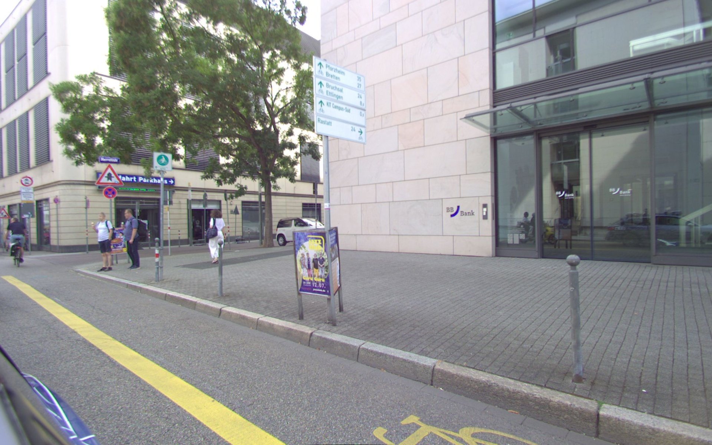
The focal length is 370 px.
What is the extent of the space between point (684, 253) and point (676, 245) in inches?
8.5

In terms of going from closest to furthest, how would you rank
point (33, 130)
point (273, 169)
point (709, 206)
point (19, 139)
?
point (273, 169), point (709, 206), point (33, 130), point (19, 139)

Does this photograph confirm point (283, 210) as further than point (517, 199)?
Yes

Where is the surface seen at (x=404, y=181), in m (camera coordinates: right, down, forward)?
(1.80, -1.27, 12.29)

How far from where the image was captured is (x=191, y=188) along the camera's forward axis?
93.9 feet

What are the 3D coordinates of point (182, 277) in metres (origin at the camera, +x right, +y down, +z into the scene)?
(-4.28, 1.39, 9.44)

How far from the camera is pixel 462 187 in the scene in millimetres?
10963

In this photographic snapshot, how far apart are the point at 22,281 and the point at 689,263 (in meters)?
16.6

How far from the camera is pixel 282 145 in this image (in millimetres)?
20365

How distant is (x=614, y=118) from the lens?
876 cm

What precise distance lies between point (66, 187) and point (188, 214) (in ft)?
25.4

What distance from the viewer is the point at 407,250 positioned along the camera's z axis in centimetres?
1225

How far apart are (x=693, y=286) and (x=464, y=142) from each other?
6.30 m

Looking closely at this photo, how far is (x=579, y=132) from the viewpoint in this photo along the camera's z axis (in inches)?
368

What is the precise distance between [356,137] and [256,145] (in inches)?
571

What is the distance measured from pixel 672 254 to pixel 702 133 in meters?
17.9

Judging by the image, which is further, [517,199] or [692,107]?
[517,199]

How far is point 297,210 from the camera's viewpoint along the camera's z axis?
37.8 metres

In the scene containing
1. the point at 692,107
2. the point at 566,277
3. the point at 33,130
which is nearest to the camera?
the point at 566,277

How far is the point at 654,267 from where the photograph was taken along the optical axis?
7854mm

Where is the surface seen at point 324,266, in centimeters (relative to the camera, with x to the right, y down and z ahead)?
(-34, 59, 489)

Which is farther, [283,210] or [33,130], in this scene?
[283,210]

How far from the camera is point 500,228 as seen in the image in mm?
10692
